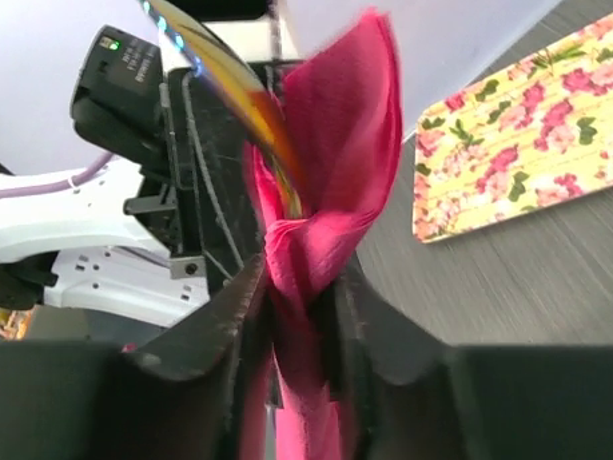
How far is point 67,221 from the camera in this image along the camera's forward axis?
1.265 ft

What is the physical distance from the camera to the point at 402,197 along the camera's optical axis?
2.258 ft

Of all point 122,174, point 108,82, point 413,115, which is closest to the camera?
point 108,82

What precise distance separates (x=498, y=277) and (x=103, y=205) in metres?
0.378

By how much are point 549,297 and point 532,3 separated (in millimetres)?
441

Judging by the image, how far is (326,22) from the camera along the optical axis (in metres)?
0.679

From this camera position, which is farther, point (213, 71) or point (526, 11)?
point (526, 11)

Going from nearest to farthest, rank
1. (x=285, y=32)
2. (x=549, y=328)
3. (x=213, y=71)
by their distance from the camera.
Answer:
(x=213, y=71), (x=285, y=32), (x=549, y=328)

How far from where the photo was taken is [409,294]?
0.606 m

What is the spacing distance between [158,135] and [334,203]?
0.195 meters

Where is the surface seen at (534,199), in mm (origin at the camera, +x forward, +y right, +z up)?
(529, 233, 31)

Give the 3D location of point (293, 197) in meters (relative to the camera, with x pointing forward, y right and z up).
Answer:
(0.112, -0.003, 0.007)

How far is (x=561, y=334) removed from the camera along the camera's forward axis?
45.5cm

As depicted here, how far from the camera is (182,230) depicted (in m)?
0.241

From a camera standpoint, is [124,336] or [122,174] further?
[124,336]

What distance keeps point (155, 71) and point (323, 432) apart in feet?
0.678

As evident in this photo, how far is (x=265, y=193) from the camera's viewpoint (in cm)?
11.5

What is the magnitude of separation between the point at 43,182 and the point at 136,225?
99 millimetres

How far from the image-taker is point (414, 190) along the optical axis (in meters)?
0.652

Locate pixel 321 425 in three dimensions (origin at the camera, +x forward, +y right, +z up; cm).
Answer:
(13.9, 0.4, -5.1)

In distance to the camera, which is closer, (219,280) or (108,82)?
(219,280)

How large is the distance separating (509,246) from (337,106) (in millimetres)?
469

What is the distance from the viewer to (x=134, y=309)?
1.695 ft
